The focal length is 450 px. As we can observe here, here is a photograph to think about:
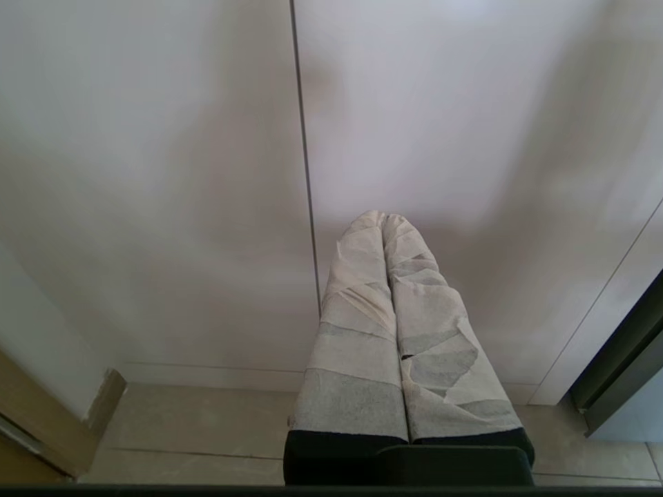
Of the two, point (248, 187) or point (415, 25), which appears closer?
point (415, 25)

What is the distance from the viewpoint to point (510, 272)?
0.671 m

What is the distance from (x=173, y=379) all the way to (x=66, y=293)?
13.32 inches

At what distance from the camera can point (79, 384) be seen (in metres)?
0.907

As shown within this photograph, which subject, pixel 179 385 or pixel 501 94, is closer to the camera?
pixel 501 94

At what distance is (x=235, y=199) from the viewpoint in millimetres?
602

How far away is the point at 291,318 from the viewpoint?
0.805 m

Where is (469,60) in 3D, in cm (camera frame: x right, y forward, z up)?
(13.7, 44.5, 18.8)

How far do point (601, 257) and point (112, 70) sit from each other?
67.1 cm

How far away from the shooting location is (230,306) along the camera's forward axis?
0.789 m

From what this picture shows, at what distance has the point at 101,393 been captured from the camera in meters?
0.974

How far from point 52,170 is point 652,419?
1105 millimetres

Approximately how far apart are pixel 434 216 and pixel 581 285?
28.1 centimetres

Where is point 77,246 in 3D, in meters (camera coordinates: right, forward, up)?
(-0.391, 0.696, 0.004)

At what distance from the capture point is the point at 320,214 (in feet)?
2.013

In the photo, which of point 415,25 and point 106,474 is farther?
point 106,474

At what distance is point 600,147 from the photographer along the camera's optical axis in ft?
1.653

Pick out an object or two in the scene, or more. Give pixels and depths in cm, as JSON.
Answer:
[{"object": "cabinet", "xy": [453, 137], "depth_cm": 51.1}]
